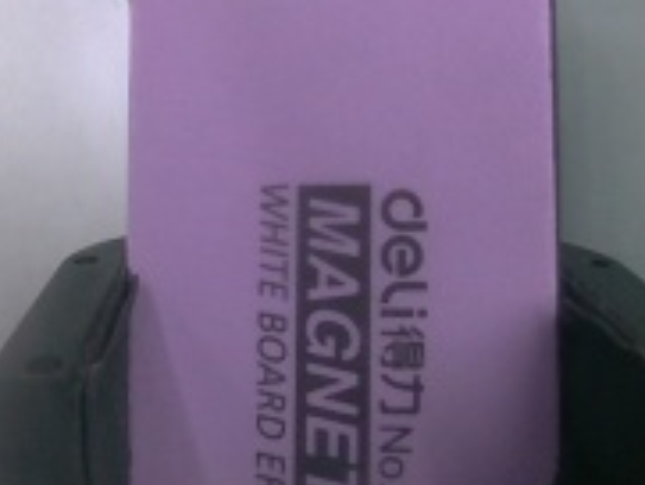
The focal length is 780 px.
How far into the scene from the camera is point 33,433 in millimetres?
65

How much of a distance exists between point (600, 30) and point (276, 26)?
48 millimetres

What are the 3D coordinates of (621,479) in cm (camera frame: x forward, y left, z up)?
(7.1, -2.7, -2.1)

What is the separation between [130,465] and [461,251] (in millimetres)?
40

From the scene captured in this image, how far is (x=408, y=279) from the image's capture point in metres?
0.08

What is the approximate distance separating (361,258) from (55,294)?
3.2 cm

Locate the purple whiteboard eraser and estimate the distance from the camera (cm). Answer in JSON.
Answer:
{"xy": [336, 358], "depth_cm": 7.8}

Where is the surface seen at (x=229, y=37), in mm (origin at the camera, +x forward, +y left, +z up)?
(83, 10, 22)

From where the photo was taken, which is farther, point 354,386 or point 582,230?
point 582,230

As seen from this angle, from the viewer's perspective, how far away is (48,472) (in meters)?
0.07

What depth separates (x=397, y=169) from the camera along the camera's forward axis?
0.08 meters

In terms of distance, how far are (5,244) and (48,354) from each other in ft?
0.27

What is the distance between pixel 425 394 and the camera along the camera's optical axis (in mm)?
77

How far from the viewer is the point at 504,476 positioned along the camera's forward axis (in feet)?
0.25

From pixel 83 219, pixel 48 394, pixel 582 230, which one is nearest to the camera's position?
pixel 48 394

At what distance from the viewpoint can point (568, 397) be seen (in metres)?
0.08

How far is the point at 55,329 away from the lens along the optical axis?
7.2 centimetres

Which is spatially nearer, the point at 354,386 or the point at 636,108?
the point at 354,386
